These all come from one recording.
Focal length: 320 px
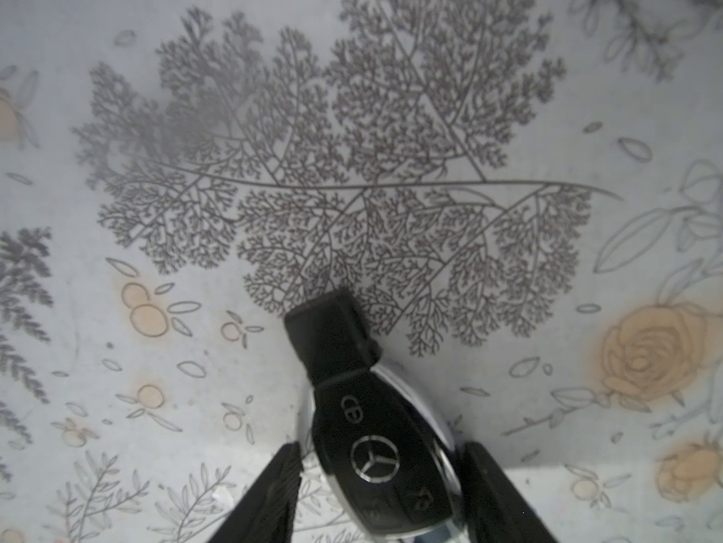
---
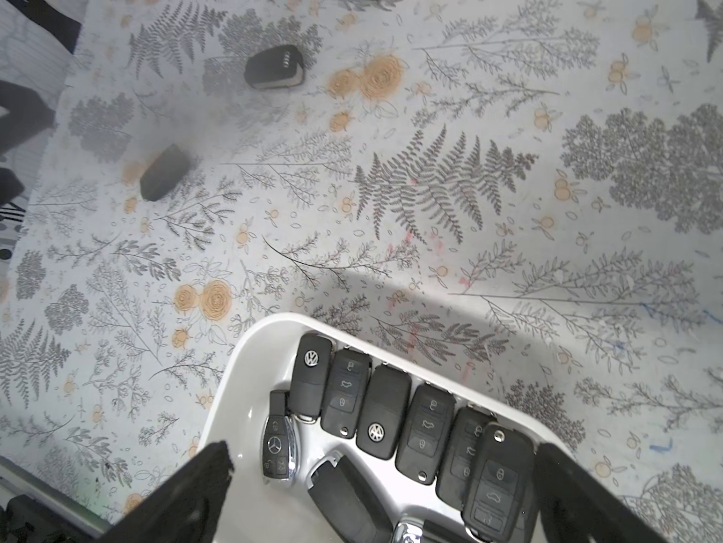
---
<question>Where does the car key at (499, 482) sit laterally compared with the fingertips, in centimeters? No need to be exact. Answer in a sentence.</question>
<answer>The lateral shift required before the jaws line up with the car key at (499, 482) is 8 cm to the right.</answer>
